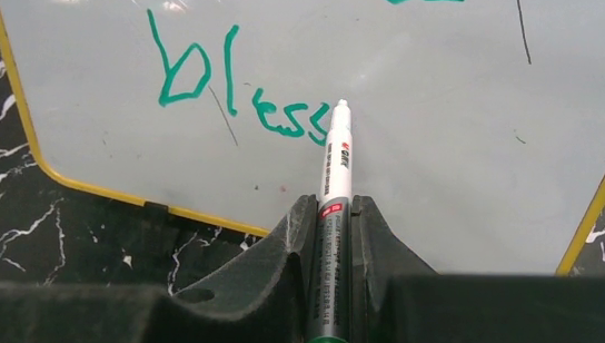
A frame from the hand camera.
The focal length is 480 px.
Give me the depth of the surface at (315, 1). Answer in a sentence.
In this image, the depth of the surface at (315, 1) is roughly 18.9 centimeters.

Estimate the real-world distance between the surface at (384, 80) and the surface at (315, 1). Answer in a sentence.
In the real scene, the surface at (384, 80) and the surface at (315, 1) are separated by 4.2 centimeters, point to point.

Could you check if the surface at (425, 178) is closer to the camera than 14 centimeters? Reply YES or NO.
NO

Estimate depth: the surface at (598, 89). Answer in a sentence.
In camera coordinates, the surface at (598, 89) has a depth of 17.0 centimeters.

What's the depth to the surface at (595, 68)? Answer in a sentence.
In camera coordinates, the surface at (595, 68) has a depth of 16.7 centimeters.

